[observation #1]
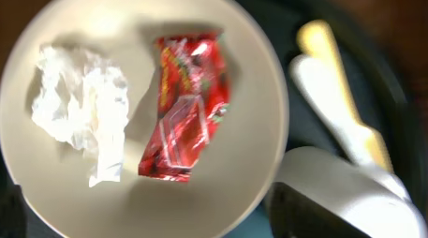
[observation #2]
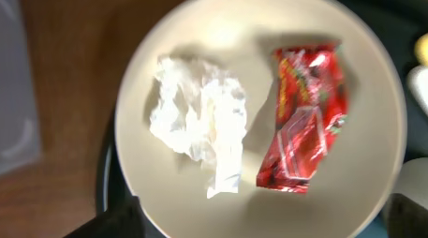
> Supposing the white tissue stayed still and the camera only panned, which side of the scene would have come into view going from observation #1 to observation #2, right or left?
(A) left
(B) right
A
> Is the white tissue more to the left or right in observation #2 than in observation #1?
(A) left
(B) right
B
